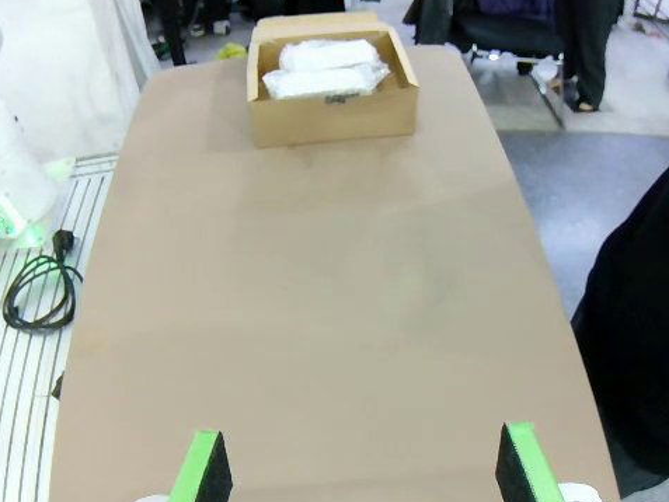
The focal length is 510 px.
Query: Find the distance between the tub at (363, 488) and the camera. Answer in centimetres.
Result: I'd say 45 centimeters.
Query: Find the distance between point (39, 310) and the camera. Answer in centimetres.
Result: I'd say 76 centimeters.
Query: Find the distance between point (356, 126) and the camera. Answer in centimetres.
Result: I'd say 75 centimeters.
